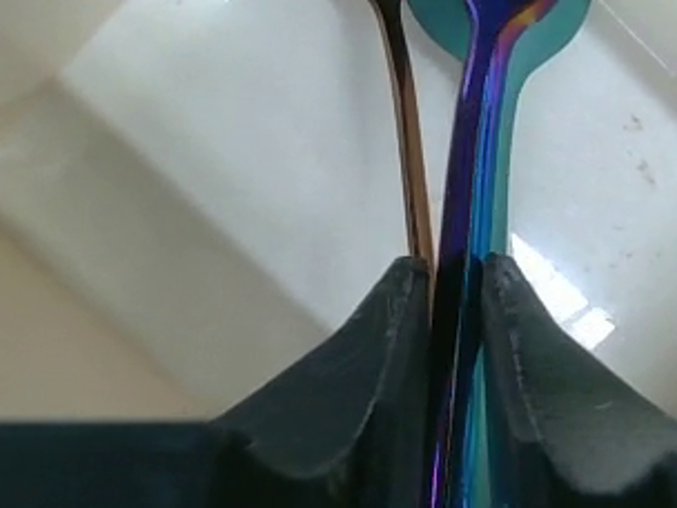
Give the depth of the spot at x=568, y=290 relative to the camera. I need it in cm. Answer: The spot at x=568, y=290 sits about 19 centimetres away.
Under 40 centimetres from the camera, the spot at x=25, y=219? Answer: yes
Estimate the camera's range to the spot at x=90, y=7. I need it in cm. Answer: The depth is 17 centimetres.
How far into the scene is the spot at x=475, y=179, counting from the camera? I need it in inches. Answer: Roughly 5 inches.
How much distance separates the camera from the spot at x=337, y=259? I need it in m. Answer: 0.20 metres from the camera.
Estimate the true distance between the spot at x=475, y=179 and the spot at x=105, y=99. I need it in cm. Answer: I'd say 9 centimetres.
